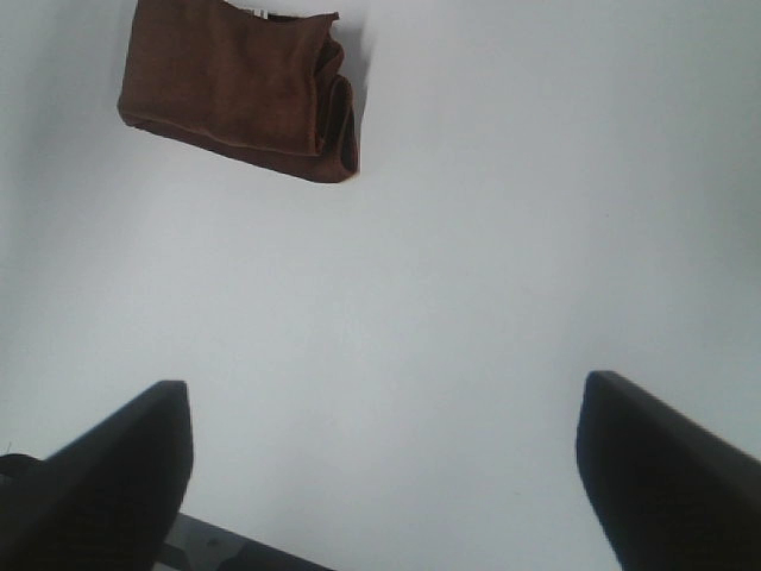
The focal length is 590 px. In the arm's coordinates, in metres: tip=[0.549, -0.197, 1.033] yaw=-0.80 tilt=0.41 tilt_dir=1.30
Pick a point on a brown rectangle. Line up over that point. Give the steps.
Brown rectangle: at (239, 89)
Spot straight below the gripper: (459, 305)
Offset right in the image ≈ -0.149 m
Offset up in the image ≈ 0.144 m
Image right, in the arm's axes = (cos(yaw), sin(yaw)) = (cos(-0.80), sin(-0.80)) = (0.697, -0.717)
Image up, in the arm's axes = (-sin(yaw), cos(yaw)) = (0.717, 0.697)
Move = offset right × image right + offset up × image up = -0.149 × (0.697, -0.717) + 0.144 × (0.717, 0.697) = (-0.001, 0.207) m
New position = tip + move = (0.549, -0.197) + (-0.001, 0.207) = (0.548, 0.010) m
Distance to move = √((-0.001)² + 0.207²) = 0.207 m
Lined up before the move (within 0.02 m)? 0.207 ≥ 0.02, so no
